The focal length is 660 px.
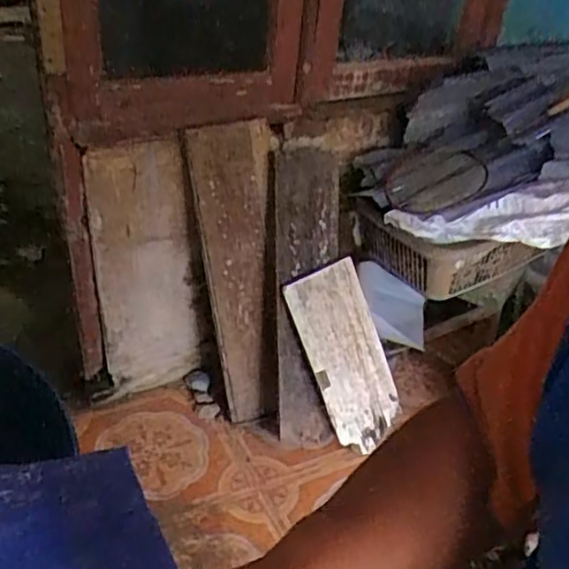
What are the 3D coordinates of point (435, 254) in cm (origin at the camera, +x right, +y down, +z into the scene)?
(34.3, -6.7, 149.8)

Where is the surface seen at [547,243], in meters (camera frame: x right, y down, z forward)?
(0.598, -0.093, 1.497)

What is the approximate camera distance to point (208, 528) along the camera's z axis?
1454 mm

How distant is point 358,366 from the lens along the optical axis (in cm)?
159.4

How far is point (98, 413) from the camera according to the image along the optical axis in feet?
5.513

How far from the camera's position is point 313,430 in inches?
65.41

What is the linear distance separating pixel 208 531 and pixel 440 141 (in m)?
0.997

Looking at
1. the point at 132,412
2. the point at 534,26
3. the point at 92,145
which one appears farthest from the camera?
the point at 132,412

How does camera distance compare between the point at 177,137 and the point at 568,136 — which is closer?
the point at 177,137

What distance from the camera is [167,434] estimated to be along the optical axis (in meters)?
1.673

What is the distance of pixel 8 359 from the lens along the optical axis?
1071 mm

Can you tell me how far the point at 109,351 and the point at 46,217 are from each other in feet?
3.411

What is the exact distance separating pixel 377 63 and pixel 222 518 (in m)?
1.107

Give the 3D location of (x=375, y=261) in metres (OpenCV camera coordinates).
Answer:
(0.235, -0.058, 1.688)

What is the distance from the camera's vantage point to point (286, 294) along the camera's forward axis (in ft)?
4.900

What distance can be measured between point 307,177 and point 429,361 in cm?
63.2

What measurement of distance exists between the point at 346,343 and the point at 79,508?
3.571 feet

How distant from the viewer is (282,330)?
5.014 ft

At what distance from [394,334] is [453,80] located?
636 mm

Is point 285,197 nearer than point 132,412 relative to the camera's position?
Yes

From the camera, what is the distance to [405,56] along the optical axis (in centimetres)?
157.8

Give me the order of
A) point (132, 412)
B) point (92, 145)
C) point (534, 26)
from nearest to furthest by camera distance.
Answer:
point (92, 145), point (534, 26), point (132, 412)
